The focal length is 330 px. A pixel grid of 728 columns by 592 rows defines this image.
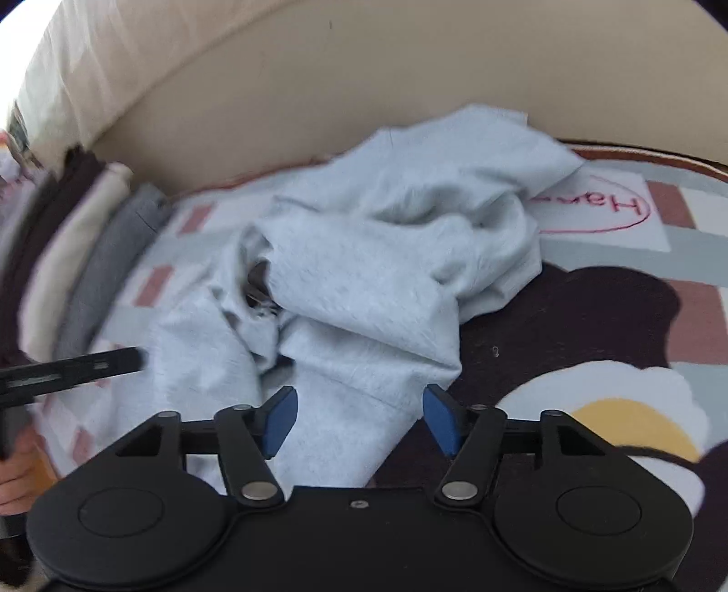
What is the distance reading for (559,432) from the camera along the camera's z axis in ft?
0.25

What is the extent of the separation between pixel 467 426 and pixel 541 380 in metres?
0.11

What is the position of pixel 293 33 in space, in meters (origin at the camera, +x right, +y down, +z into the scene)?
(-0.073, -0.318, 0.282)

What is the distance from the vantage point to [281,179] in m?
0.42

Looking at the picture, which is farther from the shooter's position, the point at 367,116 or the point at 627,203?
the point at 367,116

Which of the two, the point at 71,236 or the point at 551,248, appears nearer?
the point at 551,248

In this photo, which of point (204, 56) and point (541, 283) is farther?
point (204, 56)

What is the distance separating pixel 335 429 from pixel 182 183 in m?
0.58

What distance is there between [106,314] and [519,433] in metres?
0.56

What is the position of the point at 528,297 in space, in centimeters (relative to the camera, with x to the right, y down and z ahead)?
(11.0, -1.0, 19.6)

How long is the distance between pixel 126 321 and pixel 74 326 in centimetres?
11.0

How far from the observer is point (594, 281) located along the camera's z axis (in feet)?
0.60

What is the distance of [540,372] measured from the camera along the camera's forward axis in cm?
16.9

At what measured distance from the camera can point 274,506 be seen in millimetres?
52

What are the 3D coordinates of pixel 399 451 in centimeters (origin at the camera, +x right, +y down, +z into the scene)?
(2.4, 7.8, 17.8)

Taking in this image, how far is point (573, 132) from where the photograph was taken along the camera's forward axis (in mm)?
283

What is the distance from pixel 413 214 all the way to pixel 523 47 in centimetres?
22.3

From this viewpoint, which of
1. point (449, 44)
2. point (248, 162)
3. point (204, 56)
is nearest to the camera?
point (449, 44)

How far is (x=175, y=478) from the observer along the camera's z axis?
0.05 m

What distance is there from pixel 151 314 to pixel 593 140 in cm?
56.7

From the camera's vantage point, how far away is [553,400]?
0.519ft

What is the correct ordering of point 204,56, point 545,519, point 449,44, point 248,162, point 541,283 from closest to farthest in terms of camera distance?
point 545,519 → point 541,283 → point 449,44 → point 204,56 → point 248,162

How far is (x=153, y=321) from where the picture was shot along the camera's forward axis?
0.35m
